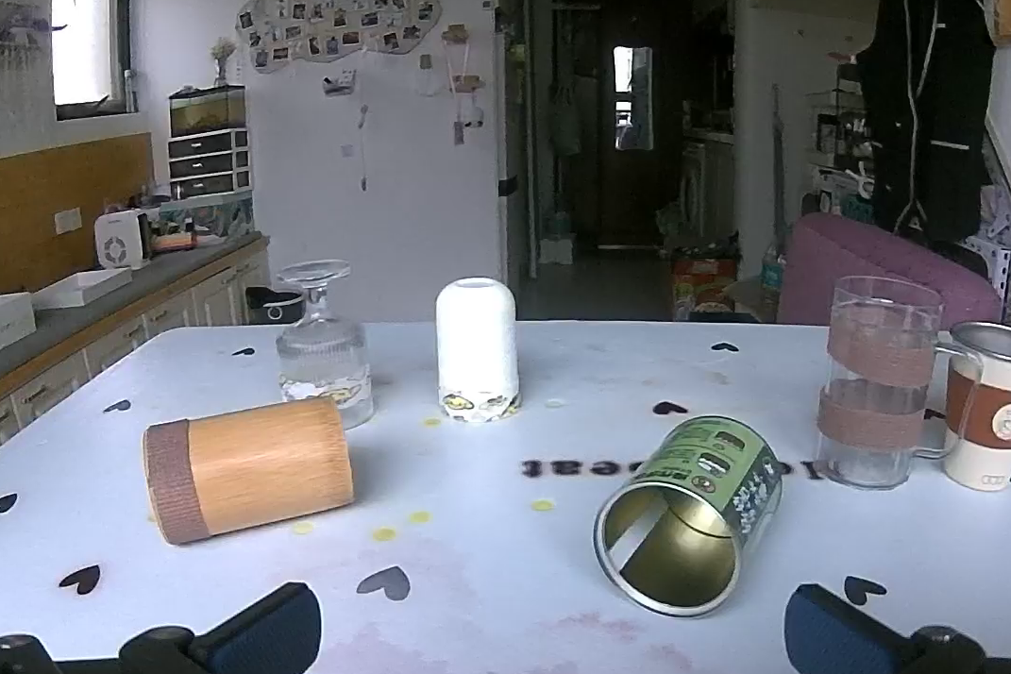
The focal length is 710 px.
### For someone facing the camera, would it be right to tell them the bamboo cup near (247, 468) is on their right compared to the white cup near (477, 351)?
yes

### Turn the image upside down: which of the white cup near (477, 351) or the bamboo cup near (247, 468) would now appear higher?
the bamboo cup

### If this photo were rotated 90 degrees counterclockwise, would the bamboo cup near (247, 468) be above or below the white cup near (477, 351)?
below

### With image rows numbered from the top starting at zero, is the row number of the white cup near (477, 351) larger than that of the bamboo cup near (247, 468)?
no

